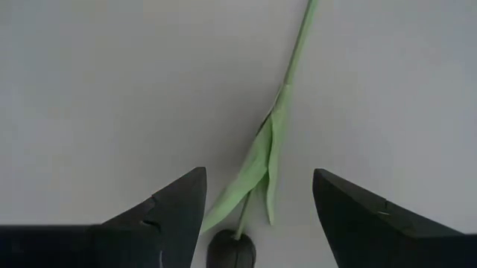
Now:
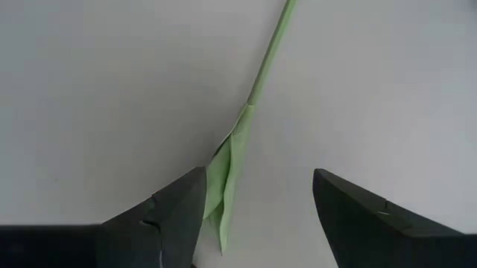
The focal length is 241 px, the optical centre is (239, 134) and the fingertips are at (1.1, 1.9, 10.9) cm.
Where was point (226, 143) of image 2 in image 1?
[268, 119]
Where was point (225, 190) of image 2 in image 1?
[269, 163]
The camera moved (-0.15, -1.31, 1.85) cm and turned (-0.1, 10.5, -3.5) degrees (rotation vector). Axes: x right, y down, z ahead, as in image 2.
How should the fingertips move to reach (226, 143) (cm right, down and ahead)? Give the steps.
Same point in image 1: (268, 119)
Lens distortion: small
Corrected for the turn = (268, 119) rotated by (0.1, -10.5, 3.5) degrees = (225, 119)
Disparity in y = 119 - 143 = -24 px
Pixels from centre = 119 - 134 = -15 px
Depth = (focal length * move down - pixels from centre * move ahead) / disparity = (241 * (-1.31) - (-15) * 1.85) / (-24) = (-315.71 - (-27.75)) / (-24) = -287.96 / (-24) = 12.0 cm
Right of the camera = (x - centre x) * depth / focal length = (226 - 239) * 12.0 / 241 = -0.6 cm
Down from the camera = (y - centre y) * depth / focal length = (143 - 134) * 12.0 / 241 = 0.4 cm
Offset = (right, down, depth) - fingertips = (-0.6, 0.4, 12.0) - (1.1, 1.9, 10.9) = (-1.7, -1.5, 1.1) cm
Between the fingers? no
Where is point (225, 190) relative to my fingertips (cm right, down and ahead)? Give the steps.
Same point in image 1: (269, 163)
Lens distortion: small
Corrected for the turn = (269, 163) rotated by (0.1, -10.5, 3.5) degrees = (223, 163)
Disparity in y = 163 - 190 = -27 px
Pixels from centre = 163 - 134 = 29 px
Depth = (focal length * move down - pixels from centre * move ahead) / disparity = (241 * (-1.31) - 29 * 1.85) / (-27) = (-315.71 - 53.65) / (-27) = -369.36 / (-27) = 13.7 cm
Right of the camera = (x - centre x) * depth / focal length = (225 - 239) * 13.7 / 241 = -0.8 cm
Down from the camera = (y - centre y) * depth / focal length = (190 - 134) * 13.7 / 241 = 3.2 cm
Offset = (right, down, depth) - fingertips = (-0.8, 3.2, 13.7) - (1.1, 1.9, 10.9) = (-1.9, 1.3, 2.8) cm
Between the fingers? no
